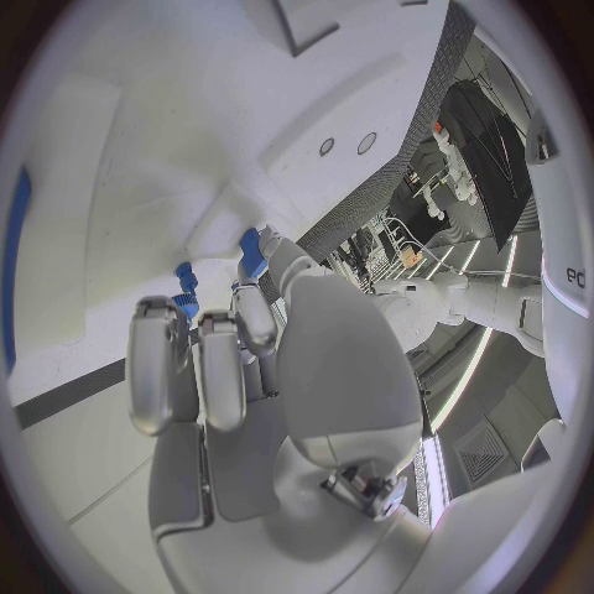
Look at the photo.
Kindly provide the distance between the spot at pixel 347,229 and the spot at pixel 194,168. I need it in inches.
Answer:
16.5 in
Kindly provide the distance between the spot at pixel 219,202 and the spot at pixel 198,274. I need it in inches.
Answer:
2.8 in
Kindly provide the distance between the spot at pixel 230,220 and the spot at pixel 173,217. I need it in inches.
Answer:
1.6 in
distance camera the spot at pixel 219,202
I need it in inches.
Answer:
3.5 in
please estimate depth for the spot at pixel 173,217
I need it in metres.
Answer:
0.073 m
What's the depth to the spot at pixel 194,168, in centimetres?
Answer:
6.1 cm
